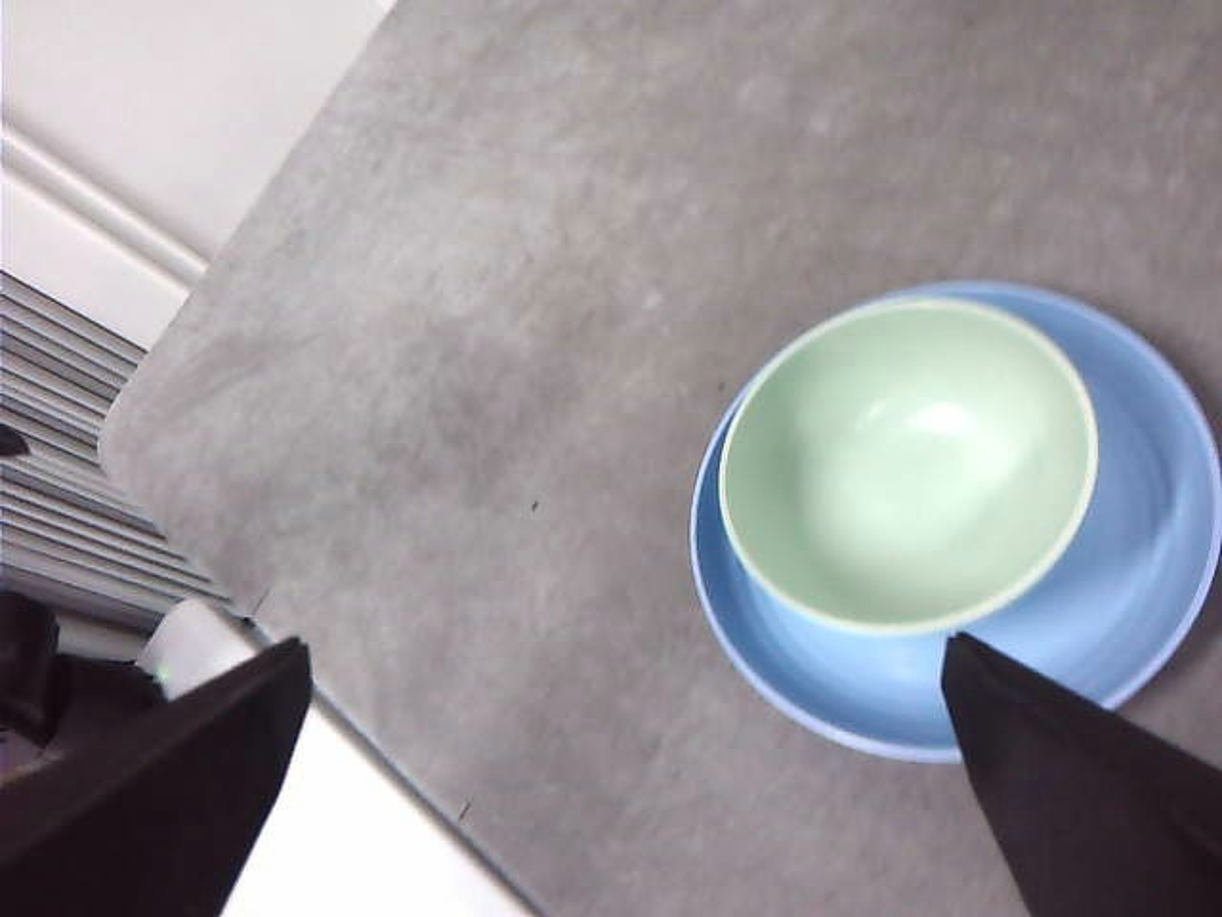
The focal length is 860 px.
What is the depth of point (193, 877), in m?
0.096
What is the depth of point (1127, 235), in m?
0.372
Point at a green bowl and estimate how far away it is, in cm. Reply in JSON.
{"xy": [909, 463], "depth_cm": 38.1}
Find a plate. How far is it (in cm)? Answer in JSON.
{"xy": [1114, 610], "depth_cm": 31.8}
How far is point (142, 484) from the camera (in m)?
0.685
